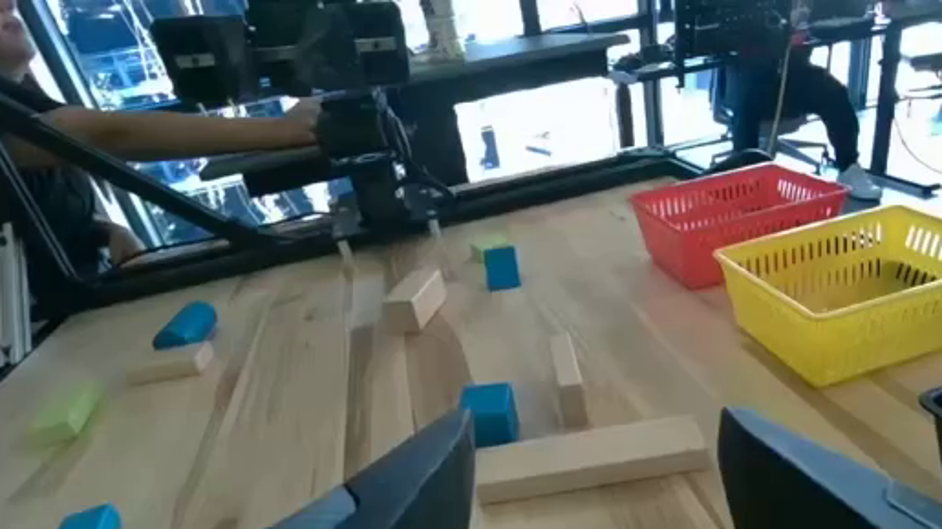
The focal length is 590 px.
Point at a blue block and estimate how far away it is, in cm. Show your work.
Location: (489, 399)
Edges: (483, 386), (495, 443)
Size in pixels = √((495 - 483)² + (443 - 386)²) = 58 px
Actual size ≈ 3.4 cm
Depth = focal length · actual size / size in pixels = 590 · 3.4 / 58 = 34.6 cm
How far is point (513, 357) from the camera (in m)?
0.435
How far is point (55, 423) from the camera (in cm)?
42.0
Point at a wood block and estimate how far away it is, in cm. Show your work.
Location: (648, 449)
Edges: (586, 432), (595, 485)
Size in pixels = √((595 - 586)² + (485 - 432)²) = 54 px
Actual size ≈ 2.9 cm
Depth = focal length · actual size / size in pixels = 590 · 2.9 / 54 = 31.7 cm
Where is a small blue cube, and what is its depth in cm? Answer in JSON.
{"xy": [502, 262], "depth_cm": 54.5}
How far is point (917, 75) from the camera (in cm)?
364.0
